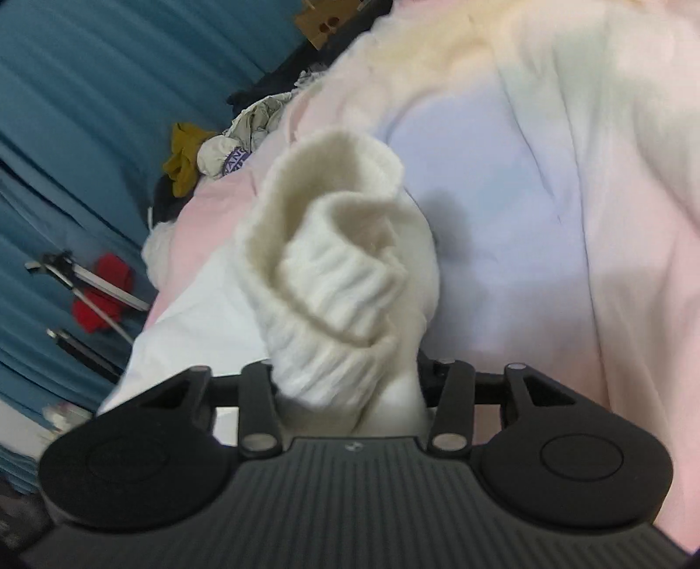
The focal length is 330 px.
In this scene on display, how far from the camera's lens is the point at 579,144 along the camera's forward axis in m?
0.148

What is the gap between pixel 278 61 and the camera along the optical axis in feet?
4.043

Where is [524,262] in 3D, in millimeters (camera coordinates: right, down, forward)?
(90, -7, 156)

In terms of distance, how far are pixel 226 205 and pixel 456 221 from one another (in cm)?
35.0

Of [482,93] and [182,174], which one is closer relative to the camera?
[482,93]

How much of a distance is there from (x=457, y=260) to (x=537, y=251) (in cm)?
4.8

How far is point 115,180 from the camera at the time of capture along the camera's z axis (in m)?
1.128

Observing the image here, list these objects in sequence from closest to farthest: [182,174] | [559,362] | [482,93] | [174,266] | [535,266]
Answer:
[559,362] < [535,266] < [482,93] < [174,266] < [182,174]

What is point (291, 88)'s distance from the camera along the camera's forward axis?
3.537 feet

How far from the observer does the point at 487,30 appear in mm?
220

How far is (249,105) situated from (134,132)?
59.7cm

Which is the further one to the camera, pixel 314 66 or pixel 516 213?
pixel 314 66

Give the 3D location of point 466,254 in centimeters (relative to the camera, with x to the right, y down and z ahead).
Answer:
(6.4, -1.2, 18.2)

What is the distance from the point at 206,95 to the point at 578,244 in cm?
151.2

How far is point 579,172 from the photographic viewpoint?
0.146 m

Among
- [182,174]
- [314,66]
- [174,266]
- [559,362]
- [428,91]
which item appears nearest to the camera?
[559,362]

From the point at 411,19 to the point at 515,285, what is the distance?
1.544 ft

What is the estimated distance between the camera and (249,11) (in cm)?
104.0

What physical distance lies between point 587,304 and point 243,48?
1.565 m

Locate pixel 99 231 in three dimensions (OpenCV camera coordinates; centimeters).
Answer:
(-122.3, -20.5, 117.6)

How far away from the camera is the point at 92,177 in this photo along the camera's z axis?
1.059 m

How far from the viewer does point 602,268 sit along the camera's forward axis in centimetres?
12.6
